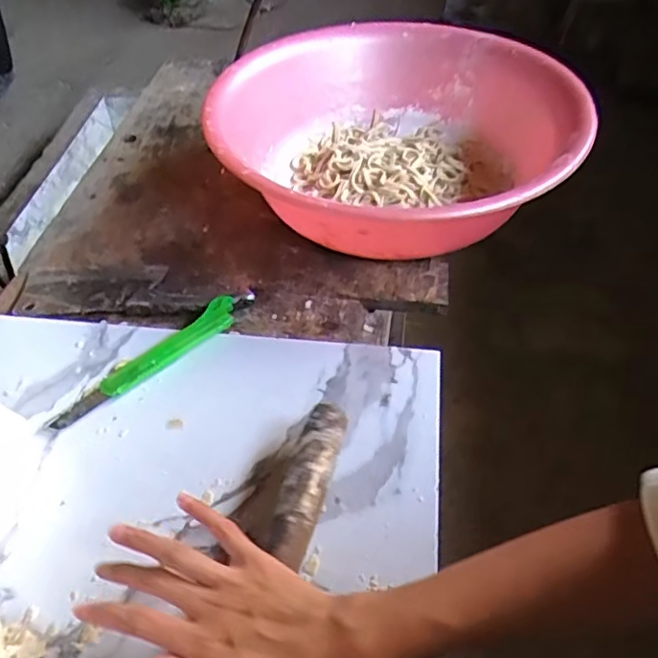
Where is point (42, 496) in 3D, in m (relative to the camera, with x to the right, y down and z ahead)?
(-0.220, 0.129, 0.465)

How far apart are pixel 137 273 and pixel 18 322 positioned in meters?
0.125

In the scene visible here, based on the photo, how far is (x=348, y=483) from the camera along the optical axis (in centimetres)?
46.5

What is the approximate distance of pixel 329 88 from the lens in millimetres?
786

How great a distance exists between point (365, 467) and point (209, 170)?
46.6 centimetres

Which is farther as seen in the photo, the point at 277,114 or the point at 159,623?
the point at 277,114

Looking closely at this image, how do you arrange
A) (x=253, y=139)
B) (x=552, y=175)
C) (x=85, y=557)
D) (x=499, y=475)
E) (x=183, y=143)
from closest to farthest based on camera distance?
(x=85, y=557) < (x=552, y=175) < (x=253, y=139) < (x=183, y=143) < (x=499, y=475)

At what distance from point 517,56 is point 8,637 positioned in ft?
2.509

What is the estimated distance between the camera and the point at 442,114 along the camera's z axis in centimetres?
81.6

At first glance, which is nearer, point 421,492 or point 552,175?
point 421,492

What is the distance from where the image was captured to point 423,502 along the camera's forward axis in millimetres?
456

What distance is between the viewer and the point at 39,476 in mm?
476

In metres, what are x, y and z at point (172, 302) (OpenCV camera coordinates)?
(-0.153, -0.026, 0.594)

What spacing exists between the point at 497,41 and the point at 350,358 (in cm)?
46.6

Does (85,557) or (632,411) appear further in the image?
(632,411)

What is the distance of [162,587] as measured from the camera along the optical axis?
1.179 feet

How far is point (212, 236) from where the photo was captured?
693 mm

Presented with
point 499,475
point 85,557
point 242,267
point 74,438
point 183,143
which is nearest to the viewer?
point 85,557

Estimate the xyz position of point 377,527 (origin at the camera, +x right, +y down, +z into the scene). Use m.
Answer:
(0.036, 0.146, 0.444)

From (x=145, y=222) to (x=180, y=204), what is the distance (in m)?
0.050

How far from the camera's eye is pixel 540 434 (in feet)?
4.656

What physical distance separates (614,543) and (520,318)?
1486 mm

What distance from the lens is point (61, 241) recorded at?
0.698 metres
